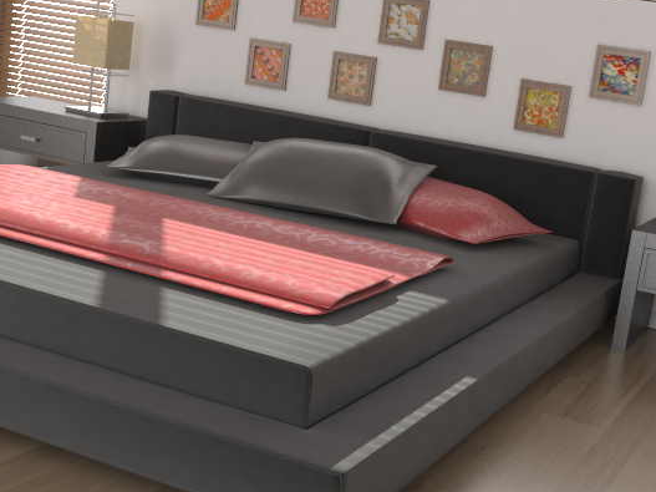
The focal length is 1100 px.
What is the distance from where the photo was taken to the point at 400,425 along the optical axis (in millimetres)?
2291

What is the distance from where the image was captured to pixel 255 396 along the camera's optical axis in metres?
2.26

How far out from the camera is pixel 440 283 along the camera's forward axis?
10.1ft

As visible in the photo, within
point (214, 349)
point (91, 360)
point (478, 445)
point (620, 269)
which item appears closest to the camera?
point (214, 349)

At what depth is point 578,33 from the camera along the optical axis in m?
4.14

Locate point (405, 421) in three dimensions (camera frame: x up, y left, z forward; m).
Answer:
(-0.37, -0.16, 2.32)

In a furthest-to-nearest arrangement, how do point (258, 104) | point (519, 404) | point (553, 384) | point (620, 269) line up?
point (258, 104)
point (620, 269)
point (553, 384)
point (519, 404)

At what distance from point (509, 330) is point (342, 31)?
1.91m

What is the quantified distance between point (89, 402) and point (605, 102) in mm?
2559

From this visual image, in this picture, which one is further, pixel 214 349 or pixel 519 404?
pixel 519 404

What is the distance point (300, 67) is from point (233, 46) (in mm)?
348

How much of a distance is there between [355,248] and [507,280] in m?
0.47

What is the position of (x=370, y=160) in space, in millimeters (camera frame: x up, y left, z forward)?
(301, -149, 3866)

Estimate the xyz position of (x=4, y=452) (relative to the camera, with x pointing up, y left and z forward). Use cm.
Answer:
(-44, 68, 239)

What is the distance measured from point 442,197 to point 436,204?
54 mm

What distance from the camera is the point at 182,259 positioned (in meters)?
2.77

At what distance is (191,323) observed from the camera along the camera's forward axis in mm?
2404

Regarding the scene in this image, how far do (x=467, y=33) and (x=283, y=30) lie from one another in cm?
84

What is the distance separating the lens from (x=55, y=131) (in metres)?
4.80

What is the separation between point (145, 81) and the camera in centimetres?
509

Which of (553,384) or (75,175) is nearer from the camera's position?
(553,384)

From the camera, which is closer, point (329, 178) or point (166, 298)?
point (166, 298)

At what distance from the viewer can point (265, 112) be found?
4.60 meters
